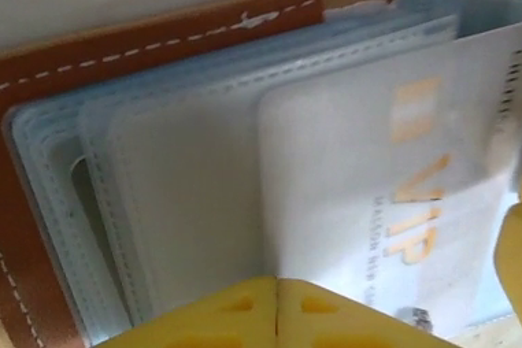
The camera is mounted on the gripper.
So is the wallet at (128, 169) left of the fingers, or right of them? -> Left
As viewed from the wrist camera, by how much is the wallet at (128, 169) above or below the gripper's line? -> 3.2cm up
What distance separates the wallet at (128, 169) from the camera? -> 7.5cm
